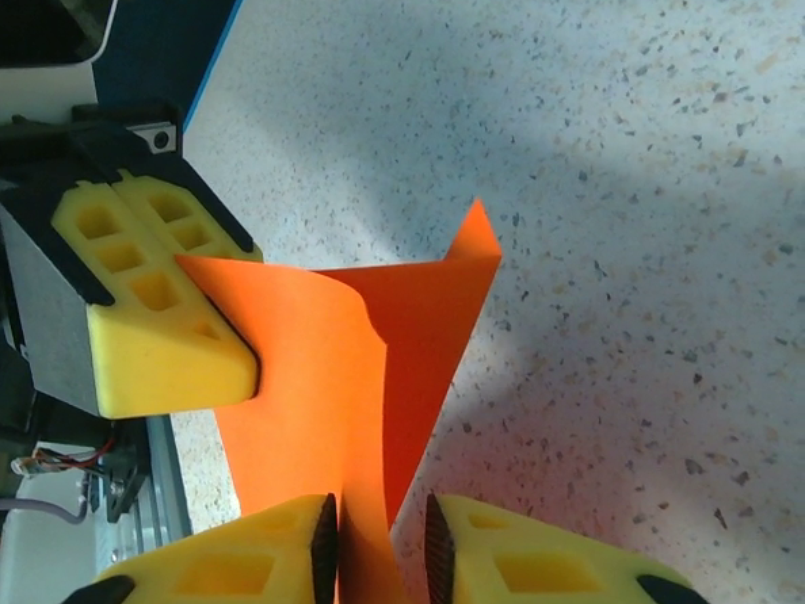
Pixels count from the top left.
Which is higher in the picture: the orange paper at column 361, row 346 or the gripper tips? the orange paper at column 361, row 346
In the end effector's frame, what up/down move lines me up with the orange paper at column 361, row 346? up: 22mm
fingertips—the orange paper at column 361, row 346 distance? 33mm
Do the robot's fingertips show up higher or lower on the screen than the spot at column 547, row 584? higher
